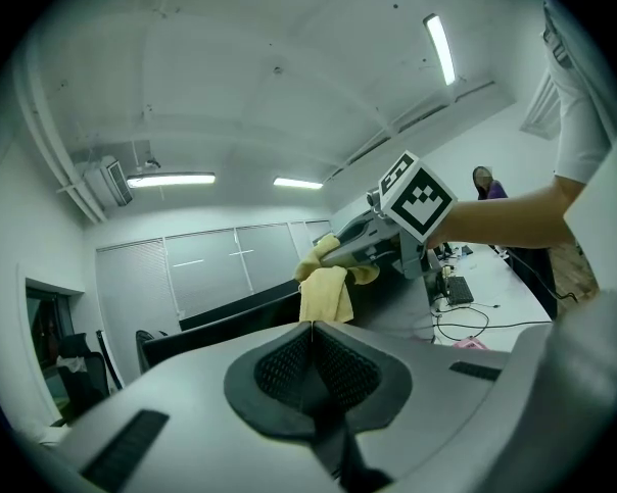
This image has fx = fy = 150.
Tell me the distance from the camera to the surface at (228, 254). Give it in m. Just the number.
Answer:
2.46
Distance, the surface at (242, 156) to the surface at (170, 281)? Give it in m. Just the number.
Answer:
2.55
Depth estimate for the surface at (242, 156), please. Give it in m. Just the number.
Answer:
2.63
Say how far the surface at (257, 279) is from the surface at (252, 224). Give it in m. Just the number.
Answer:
1.09
